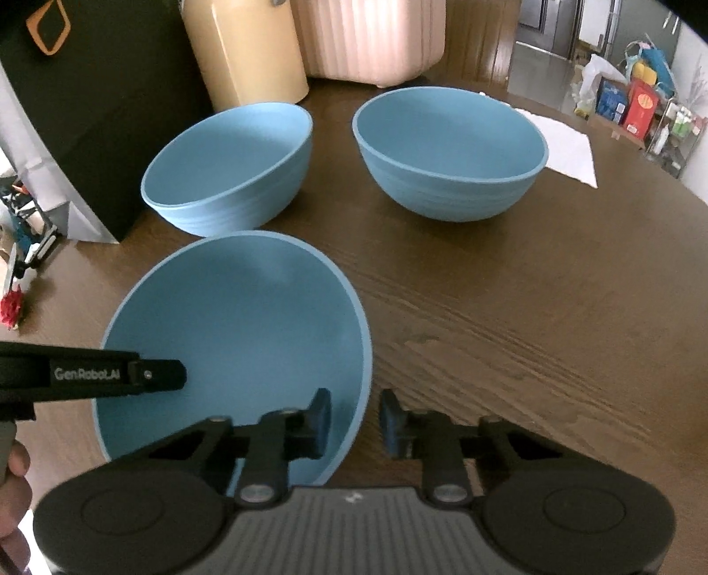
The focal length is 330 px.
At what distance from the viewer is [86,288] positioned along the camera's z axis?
268 mm

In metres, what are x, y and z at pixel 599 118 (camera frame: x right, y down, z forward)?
(1.225, -1.009, 1.068)

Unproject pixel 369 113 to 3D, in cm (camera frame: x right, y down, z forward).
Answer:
(1.2, -16.9, 23.0)

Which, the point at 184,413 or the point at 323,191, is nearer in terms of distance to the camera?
the point at 184,413

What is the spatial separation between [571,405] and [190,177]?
1.199 ft

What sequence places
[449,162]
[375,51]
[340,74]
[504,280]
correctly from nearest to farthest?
[504,280]
[449,162]
[375,51]
[340,74]

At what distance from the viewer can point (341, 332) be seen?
157 millimetres

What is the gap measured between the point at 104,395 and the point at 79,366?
19 millimetres

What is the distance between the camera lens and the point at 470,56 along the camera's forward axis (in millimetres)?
454

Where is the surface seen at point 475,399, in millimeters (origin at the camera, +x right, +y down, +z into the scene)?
(73, 49, 187)

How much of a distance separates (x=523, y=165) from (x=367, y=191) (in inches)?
5.44

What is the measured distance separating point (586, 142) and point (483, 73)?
0.29 m

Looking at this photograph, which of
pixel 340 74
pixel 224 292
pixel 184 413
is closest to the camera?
pixel 184 413

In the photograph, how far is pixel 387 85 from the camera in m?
0.37

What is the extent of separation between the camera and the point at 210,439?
2.99 inches

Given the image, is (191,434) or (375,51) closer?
(191,434)

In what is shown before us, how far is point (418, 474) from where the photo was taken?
17.1cm

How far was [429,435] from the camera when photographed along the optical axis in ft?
0.27

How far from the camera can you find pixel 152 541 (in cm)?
3.7

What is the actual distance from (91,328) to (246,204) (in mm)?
204

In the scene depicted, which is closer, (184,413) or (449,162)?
(184,413)

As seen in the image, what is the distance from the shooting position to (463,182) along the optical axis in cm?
17.3

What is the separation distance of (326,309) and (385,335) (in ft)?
0.21
